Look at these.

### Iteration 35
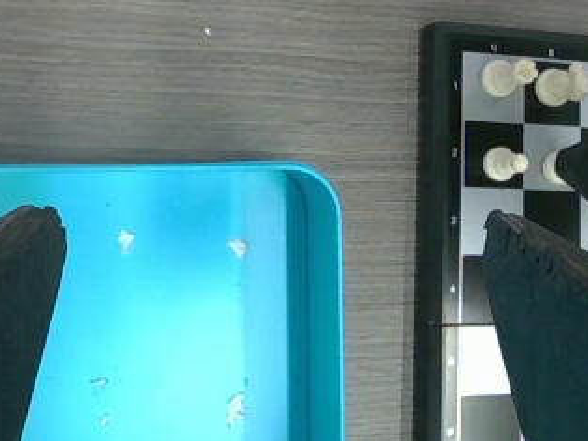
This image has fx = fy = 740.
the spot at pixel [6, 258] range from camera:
119 millimetres
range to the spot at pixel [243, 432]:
340 millimetres
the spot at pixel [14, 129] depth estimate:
309 millimetres

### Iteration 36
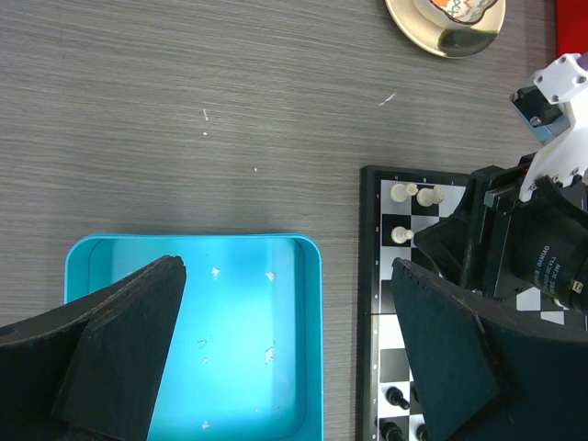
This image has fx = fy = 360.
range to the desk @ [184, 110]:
324 millimetres
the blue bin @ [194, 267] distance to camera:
317 millimetres
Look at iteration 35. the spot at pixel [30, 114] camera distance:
310 millimetres

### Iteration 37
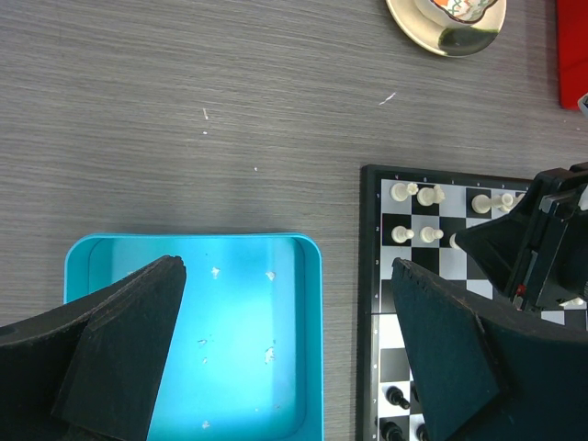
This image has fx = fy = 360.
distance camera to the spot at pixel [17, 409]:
61 millimetres
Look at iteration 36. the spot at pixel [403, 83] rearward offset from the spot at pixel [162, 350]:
256 millimetres
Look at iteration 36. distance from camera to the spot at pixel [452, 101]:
394 millimetres
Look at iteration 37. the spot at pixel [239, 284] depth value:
325 millimetres
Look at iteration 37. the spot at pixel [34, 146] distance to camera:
291 millimetres
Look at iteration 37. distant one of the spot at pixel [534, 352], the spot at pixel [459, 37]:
The spot at pixel [459, 37]
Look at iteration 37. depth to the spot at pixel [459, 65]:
398 millimetres
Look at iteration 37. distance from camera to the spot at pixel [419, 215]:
354 millimetres
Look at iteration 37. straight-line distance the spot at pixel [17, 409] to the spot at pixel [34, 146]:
299 millimetres
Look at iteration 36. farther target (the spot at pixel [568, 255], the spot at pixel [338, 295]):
The spot at pixel [338, 295]
